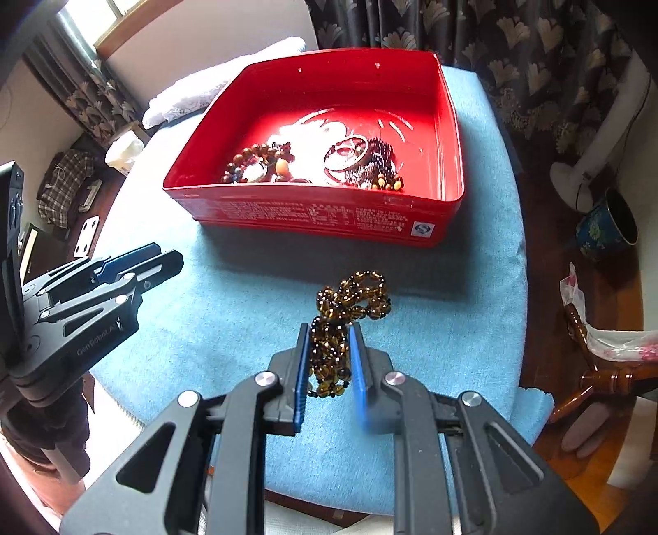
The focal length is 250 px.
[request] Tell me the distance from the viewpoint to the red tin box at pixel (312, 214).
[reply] 18.4 cm
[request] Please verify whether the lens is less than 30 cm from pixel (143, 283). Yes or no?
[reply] Yes
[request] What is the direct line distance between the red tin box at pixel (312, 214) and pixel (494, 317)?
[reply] 16.3 cm
